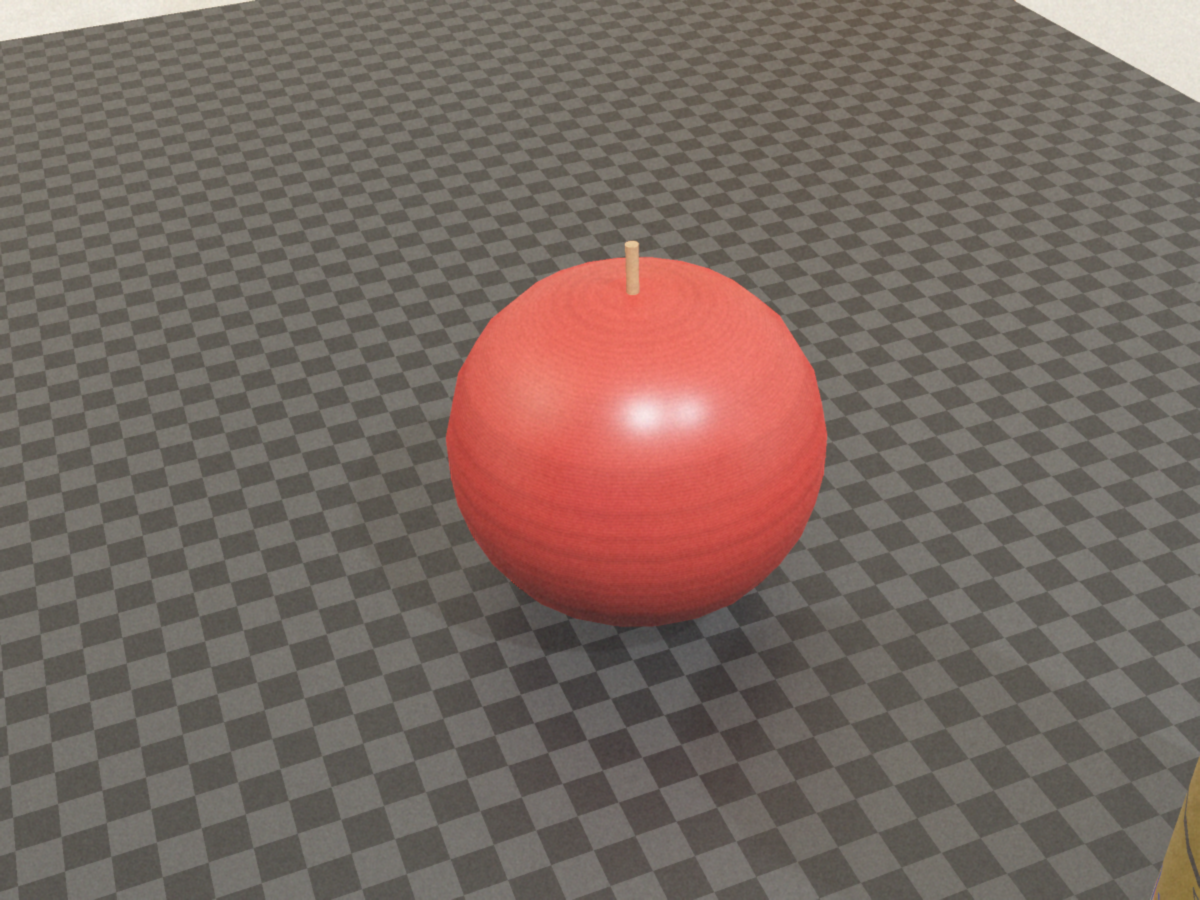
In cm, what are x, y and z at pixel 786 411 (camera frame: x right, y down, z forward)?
(3.5, -0.7, 26.2)

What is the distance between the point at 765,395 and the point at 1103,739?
9.3 centimetres

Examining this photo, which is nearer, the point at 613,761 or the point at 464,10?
the point at 613,761

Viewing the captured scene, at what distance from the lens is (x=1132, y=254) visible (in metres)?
0.410

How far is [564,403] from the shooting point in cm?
25.4

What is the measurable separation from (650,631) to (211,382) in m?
0.149

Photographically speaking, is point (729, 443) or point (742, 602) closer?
point (729, 443)

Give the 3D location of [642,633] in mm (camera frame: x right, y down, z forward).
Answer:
(9, 38, 294)

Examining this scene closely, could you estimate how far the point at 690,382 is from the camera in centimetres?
25.3

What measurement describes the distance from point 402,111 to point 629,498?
0.296 metres

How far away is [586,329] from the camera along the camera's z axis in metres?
0.260

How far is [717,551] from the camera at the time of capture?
25.9cm

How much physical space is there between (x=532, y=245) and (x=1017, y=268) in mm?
143

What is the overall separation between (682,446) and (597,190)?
0.718ft

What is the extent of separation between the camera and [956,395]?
358mm

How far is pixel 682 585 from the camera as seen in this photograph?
0.263 metres

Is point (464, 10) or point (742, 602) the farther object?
point (464, 10)

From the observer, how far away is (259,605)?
0.999 ft

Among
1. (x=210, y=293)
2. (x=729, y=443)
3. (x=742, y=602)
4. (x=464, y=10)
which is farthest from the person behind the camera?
(x=464, y=10)

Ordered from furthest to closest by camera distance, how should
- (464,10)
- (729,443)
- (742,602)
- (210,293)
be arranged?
(464,10)
(210,293)
(742,602)
(729,443)

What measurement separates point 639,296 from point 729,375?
0.024 metres

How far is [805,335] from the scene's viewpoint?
38.2 cm

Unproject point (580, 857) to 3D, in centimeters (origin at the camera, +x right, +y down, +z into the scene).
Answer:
(-0.3, 7.2, 25.0)
